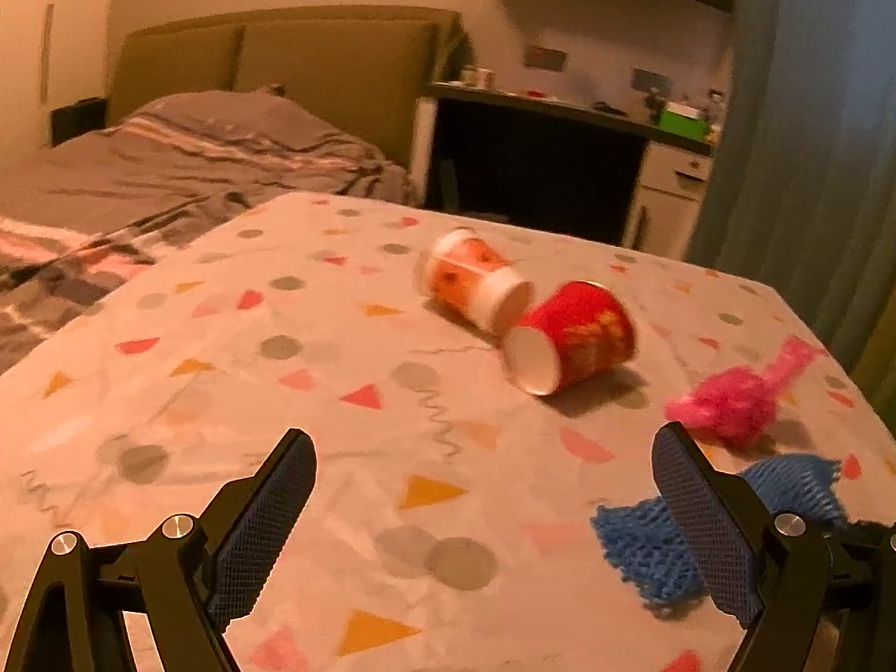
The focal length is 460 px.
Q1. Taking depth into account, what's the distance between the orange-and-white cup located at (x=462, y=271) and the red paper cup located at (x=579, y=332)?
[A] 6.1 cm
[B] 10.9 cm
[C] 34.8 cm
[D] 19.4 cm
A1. B

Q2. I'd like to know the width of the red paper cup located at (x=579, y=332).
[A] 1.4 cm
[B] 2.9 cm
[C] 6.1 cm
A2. C

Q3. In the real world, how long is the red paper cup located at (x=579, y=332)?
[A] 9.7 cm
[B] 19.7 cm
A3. A

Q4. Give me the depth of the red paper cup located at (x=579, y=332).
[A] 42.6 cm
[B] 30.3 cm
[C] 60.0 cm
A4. B

